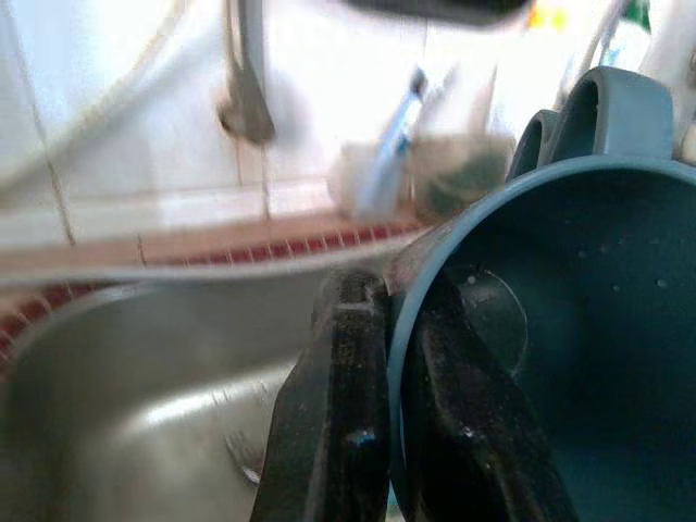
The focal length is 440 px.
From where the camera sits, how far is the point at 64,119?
0.351 meters

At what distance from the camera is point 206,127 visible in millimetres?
406

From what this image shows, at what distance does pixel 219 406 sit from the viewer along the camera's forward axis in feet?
1.413

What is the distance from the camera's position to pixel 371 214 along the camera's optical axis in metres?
0.472

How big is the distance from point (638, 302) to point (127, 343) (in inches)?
14.74

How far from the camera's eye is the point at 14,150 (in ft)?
1.133

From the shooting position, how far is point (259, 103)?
0.349 meters

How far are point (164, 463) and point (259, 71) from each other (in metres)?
0.366

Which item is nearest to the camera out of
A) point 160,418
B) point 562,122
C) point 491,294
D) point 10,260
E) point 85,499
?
point 562,122

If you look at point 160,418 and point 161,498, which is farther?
point 160,418

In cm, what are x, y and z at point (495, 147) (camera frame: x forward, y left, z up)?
(47.6, -15.7, 12.0)

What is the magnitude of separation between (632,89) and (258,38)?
385 mm

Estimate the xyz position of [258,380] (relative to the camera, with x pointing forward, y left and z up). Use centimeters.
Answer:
(45.4, 9.6, -12.7)

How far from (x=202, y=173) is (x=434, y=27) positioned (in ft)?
0.955

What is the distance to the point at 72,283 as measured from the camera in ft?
1.116

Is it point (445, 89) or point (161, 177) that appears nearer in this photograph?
point (161, 177)

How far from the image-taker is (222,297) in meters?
0.396

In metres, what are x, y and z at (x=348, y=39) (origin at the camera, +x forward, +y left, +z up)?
(0.434, 0.003, 0.216)

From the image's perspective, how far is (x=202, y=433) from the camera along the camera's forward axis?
0.412m

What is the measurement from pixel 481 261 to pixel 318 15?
1.217 feet

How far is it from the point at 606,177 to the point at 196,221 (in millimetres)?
428

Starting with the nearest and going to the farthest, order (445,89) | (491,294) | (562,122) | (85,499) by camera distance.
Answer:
(562,122) → (491,294) → (85,499) → (445,89)

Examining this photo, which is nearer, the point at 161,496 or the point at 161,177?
the point at 161,496
